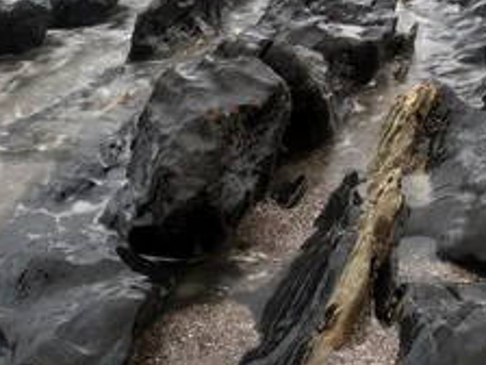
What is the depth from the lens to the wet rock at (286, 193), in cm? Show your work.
Edges: (270, 197), (307, 181)
Real size parallel to the image plane ≈ 33.3 cm
Apparent size = √((307 - 270)² + (197 - 181)²) = 40 px
Focal length ≈ 670 px
Distance from the camera = focal length · real size / apparent size = 670 · 33.3 / 40 = 557.8 cm
